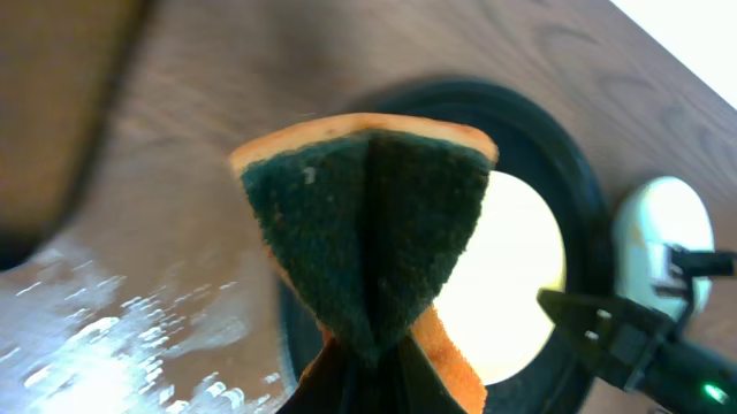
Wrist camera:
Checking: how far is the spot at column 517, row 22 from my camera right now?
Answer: Approximately 381 millimeters
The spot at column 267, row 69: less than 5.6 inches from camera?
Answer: No
